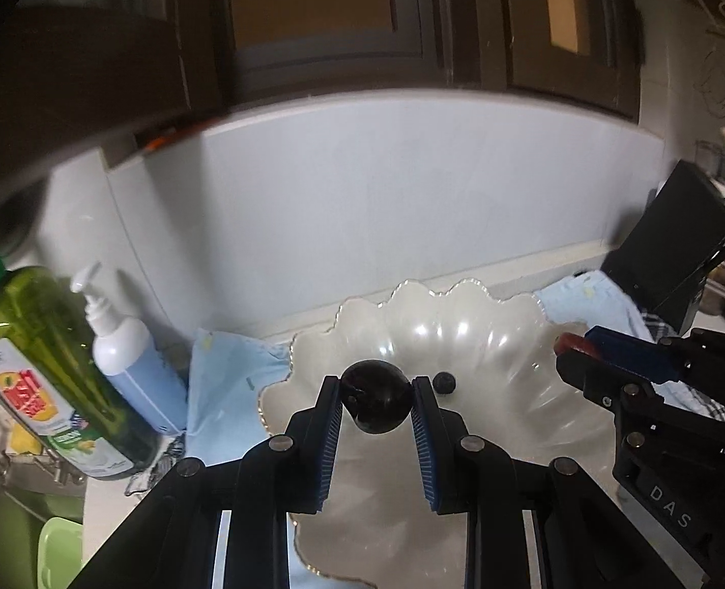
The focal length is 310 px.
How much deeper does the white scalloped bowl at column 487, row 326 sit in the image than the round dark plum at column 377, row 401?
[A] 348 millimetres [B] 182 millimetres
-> B
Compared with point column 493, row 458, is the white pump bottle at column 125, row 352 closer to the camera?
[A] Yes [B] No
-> B
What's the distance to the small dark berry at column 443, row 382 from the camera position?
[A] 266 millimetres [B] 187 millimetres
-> A
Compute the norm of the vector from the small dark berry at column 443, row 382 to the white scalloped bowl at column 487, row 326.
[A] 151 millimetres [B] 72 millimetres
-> B
